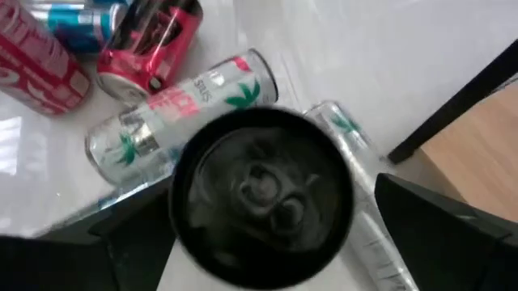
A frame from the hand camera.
the upright can at (261, 190) sideways distance from gripper (centimetres; count right as positive): -0.9
